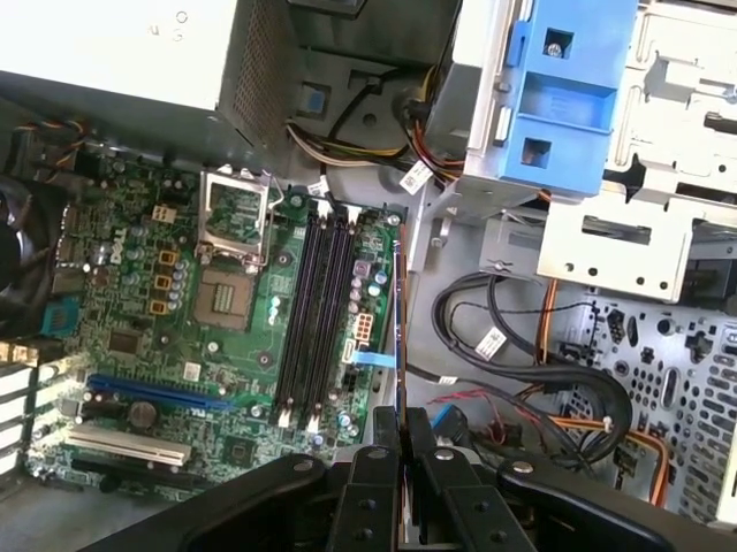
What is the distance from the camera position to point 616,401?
251mm

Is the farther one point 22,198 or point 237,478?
point 22,198

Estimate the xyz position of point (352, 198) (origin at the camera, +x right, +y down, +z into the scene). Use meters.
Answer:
(-0.012, -0.062, 0.340)

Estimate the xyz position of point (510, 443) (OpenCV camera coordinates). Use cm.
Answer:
(10.0, 11.5, 32.1)

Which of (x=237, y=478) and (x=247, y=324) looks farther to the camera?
(x=247, y=324)

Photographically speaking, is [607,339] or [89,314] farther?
[89,314]

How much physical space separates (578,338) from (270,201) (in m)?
0.250

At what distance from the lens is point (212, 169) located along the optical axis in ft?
1.031

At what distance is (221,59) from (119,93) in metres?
0.046

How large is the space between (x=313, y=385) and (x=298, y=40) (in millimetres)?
239

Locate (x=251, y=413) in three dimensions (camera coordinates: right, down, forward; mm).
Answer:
(-87, 98, 336)

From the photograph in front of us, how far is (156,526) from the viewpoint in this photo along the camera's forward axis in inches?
3.26

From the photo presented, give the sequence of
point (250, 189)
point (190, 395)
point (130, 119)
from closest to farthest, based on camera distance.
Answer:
point (130, 119) < point (250, 189) < point (190, 395)

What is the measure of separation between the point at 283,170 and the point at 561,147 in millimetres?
203

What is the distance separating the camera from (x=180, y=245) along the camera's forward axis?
0.332m

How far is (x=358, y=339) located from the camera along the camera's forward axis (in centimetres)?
32.8

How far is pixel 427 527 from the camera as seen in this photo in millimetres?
107

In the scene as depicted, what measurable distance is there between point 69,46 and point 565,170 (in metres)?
0.210

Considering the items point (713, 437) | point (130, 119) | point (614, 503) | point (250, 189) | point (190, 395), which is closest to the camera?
point (614, 503)

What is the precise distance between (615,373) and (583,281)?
0.142 meters

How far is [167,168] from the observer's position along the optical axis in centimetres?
33.1

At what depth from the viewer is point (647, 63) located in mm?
186

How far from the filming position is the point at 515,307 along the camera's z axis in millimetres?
343
